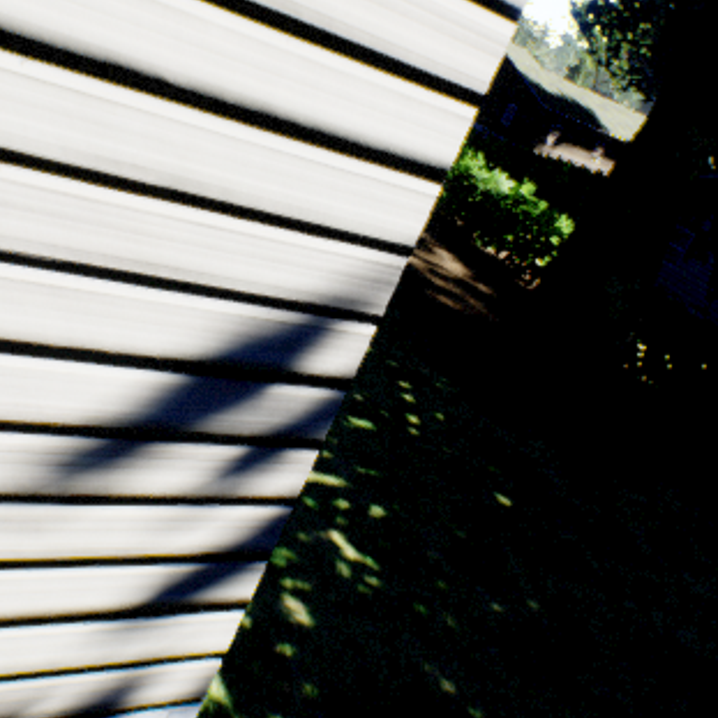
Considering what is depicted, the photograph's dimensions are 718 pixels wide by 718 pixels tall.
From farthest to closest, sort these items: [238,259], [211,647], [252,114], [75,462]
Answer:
1. [211,647]
2. [75,462]
3. [238,259]
4. [252,114]

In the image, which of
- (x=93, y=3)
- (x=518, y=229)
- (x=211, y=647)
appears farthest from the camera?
(x=518, y=229)

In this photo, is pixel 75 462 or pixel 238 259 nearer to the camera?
pixel 238 259

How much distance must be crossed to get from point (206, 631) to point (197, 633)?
0.08 ft

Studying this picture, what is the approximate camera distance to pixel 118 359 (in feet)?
4.49

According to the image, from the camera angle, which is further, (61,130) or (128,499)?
(128,499)

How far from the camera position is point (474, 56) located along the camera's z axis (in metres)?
1.32

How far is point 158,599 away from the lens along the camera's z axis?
5.83ft

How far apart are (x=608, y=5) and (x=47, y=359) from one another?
18.8m

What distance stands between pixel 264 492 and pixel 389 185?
766mm

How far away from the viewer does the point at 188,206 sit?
125cm

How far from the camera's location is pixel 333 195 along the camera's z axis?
136 cm

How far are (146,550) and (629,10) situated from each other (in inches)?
731

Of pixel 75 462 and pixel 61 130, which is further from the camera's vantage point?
pixel 75 462

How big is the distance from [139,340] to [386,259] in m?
0.51

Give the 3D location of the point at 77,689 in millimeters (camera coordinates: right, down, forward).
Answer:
(-661, 754, 1830)

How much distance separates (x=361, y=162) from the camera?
135 centimetres

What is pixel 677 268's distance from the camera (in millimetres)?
29230

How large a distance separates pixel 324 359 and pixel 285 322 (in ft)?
0.48

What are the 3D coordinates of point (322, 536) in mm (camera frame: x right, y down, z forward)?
(-428, 1914, 8547)

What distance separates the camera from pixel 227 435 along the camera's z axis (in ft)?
5.21

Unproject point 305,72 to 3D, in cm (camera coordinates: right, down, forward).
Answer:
(-9, -49, 120)

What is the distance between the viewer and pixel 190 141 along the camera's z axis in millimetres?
1189
